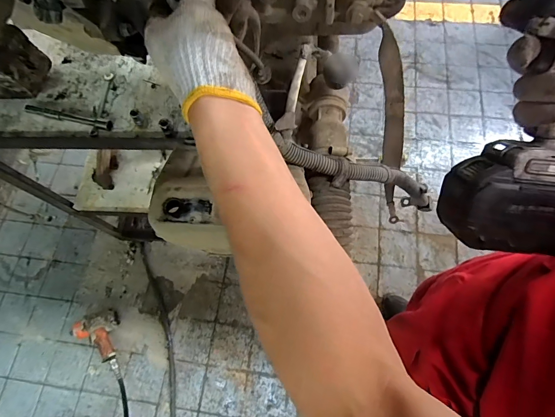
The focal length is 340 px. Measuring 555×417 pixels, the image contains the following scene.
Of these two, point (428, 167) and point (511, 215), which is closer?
point (511, 215)

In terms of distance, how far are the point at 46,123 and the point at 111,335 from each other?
3.181 feet

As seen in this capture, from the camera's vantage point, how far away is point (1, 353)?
4.479 ft

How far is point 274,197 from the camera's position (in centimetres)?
25.4

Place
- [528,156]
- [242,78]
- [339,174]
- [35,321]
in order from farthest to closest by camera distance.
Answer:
[35,321] → [339,174] → [528,156] → [242,78]

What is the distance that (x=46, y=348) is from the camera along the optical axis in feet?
4.52

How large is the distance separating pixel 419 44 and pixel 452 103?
41.1cm

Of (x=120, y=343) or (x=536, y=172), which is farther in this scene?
(x=120, y=343)

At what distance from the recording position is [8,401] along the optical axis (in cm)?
130.9

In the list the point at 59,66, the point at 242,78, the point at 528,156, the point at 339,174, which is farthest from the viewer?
the point at 59,66

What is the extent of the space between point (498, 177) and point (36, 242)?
1.77m

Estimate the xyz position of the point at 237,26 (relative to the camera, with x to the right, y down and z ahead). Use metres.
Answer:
(-0.041, -0.182, 0.341)

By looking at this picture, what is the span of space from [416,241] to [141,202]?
1.09m

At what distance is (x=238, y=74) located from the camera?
11.03 inches

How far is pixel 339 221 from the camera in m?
0.42

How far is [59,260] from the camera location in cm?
150.8

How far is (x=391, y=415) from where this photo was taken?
7.54 inches

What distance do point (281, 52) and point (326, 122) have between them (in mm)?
261

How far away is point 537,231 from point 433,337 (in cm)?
18.1

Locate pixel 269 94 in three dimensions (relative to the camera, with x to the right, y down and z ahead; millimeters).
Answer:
(-13, -184, 551)

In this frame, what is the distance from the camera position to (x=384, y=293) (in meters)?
1.37

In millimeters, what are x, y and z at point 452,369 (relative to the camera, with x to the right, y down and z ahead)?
(203, 186, 394)

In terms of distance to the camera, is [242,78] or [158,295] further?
[158,295]
